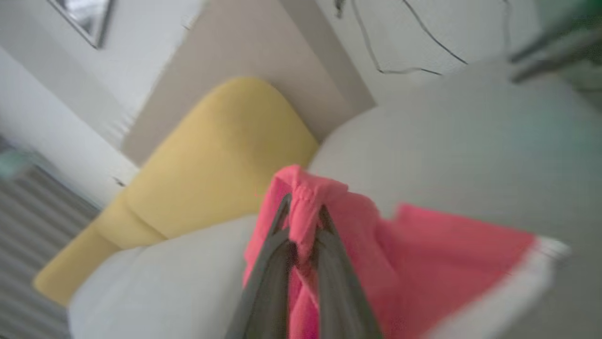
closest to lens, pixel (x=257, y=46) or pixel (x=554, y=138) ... pixel (x=554, y=138)
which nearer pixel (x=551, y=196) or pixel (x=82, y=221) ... pixel (x=551, y=196)
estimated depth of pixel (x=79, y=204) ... 258.2 centimetres
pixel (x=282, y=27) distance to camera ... 68.0 centimetres
